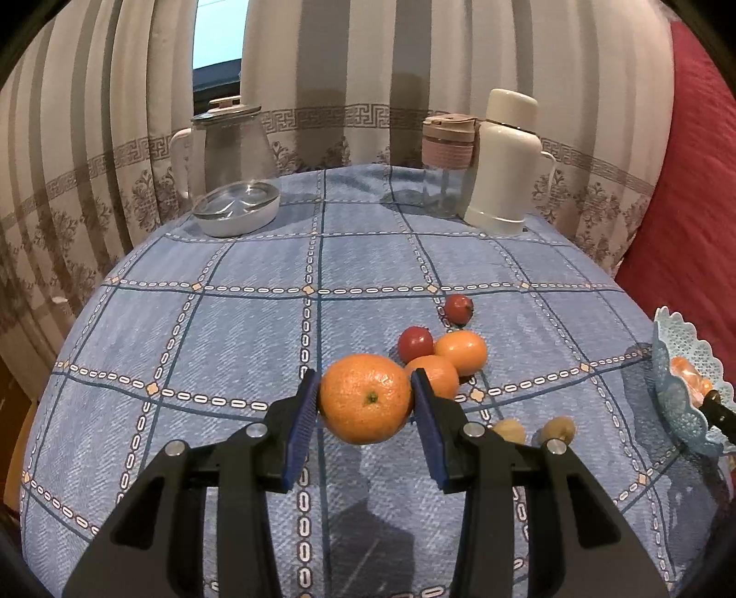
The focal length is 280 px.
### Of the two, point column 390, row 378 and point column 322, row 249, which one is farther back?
point column 322, row 249

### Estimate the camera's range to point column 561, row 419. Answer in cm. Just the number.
14.9

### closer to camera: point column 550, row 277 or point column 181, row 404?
point column 181, row 404

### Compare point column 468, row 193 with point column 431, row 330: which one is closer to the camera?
point column 431, row 330

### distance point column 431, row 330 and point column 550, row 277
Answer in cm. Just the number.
21.6

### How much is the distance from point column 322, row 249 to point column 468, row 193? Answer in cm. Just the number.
27.4

